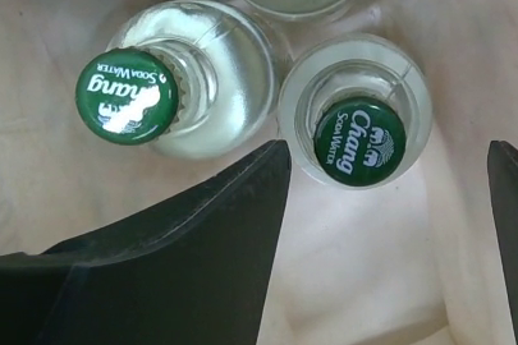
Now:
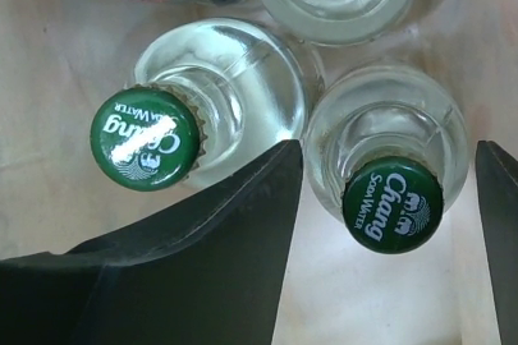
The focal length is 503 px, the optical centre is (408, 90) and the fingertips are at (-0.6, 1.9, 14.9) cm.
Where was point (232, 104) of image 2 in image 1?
[205, 69]
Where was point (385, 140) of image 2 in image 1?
[350, 90]
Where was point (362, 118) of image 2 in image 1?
[329, 79]
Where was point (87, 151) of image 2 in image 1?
[69, 124]
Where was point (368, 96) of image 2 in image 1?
[333, 58]
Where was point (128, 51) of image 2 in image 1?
[100, 37]
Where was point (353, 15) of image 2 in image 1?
out of view
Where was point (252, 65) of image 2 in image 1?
[223, 35]
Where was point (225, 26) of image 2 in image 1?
[194, 3]
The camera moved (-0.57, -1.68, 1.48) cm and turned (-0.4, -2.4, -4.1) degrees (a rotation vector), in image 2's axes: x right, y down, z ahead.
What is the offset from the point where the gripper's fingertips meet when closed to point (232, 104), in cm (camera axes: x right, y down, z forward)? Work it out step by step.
Match in image 1: (205, 69)
Lens distortion: small
Corrected for the turn = (205, 69) rotated by (0.4, 2.4, 4.1) degrees = (231, 52)
Disparity in y = 52 − 104 = -52 px
Pixels from centre = 52 − 90 = -38 px
Depth = (focal length × move down − pixels from centre × move ahead) ÷ disparity = (503 × (-1.68) − (-38) × 1.48) ÷ (-52) = (-845.04 − (-56.24)) ÷ (-52) = -788.8 ÷ (-52) = 15.2 cm
Right of the camera = (x − centre x) × depth ÷ focal length = (232 − 408) × 15.2 ÷ 503 = -5.3 cm
Down from the camera = (y − centre y) × depth ÷ focal length = (104 − 90) × 15.2 ÷ 503 = 0.4 cm
Offset = (right, down, depth) − fingertips = (-5.3, 0.4, 15.2) − (-0.6, 1.9, 14.9) = (-4.7, -1.5, 0.3) cm
Would closing now pinch that exact spot? maybe
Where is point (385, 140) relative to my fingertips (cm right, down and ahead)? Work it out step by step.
Match in image 1: (350, 90)
Lens distortion: small
Corrected for the turn = (350, 90) rotated by (0.4, 2.4, 4.1) degrees = (372, 83)
Disparity in y = 83 − 140 = -57 px
Pixels from centre = 83 − 90 = -7 px
Depth = (focal length × move down − pixels from centre × move ahead) ÷ disparity = (503 × (-1.68) − (-7) × 1.48) ÷ (-57) = (-845.04 − (-10.36)) ÷ (-57) = -834.68 ÷ (-57) = 14.6 cm
Right of the camera = (x − centre x) × depth ÷ focal length = (385 − 408) × 14.6 ÷ 503 = -0.7 cm
Down from the camera = (y − centre y) × depth ÷ focal length = (140 − 90) × 14.6 ÷ 503 = 1.5 cm
Offset = (right, down, depth) − fingertips = (-0.7, 1.5, 14.6) − (-0.6, 1.9, 14.9) = (-0.1, -0.4, -0.3) cm
Would closing now pinch that exact spot? yes
